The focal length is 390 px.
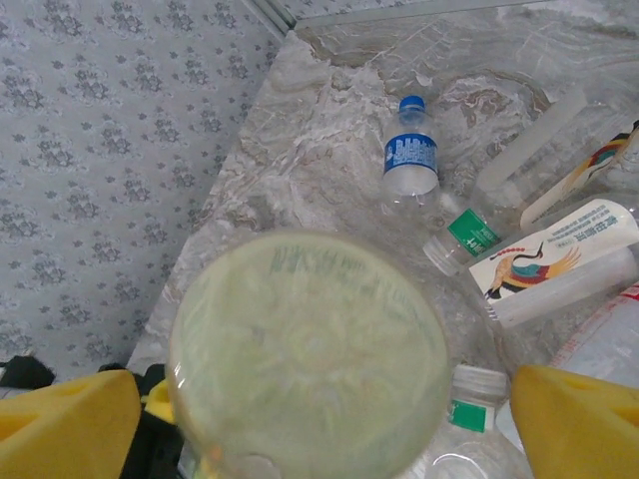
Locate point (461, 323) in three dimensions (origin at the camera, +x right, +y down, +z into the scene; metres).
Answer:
(0.135, 0.080, 0.373)

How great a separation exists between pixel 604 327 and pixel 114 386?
12.07 inches

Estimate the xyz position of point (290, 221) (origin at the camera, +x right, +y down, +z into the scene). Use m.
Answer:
(-0.044, -0.027, 0.557)

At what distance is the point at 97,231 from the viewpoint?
640mm

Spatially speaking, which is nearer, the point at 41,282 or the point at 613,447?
the point at 613,447

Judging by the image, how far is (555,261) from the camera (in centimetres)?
28.8

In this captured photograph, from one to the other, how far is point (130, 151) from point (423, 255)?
508 mm

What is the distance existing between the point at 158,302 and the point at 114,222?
15.8 cm

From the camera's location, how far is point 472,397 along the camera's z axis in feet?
1.005

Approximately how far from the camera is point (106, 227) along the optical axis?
2.125ft

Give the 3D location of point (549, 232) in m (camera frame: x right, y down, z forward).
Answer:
(0.180, -0.006, 0.304)

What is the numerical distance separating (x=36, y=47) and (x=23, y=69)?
3.5 cm

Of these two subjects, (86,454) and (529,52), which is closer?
(86,454)

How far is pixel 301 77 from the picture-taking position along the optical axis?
2.144 ft

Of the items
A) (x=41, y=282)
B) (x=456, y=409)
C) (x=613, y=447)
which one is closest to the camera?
(x=613, y=447)

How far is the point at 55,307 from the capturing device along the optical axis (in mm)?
627

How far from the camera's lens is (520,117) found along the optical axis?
40.4 centimetres

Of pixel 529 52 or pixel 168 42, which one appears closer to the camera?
pixel 529 52

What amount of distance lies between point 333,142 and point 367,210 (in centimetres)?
13.2

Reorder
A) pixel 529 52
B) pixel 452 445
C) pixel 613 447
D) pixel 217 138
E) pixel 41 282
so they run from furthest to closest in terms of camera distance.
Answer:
pixel 217 138
pixel 41 282
pixel 529 52
pixel 452 445
pixel 613 447

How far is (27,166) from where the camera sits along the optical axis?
21.64 inches

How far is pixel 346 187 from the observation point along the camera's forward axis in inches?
20.24

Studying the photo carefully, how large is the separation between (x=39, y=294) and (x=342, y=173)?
0.509 m
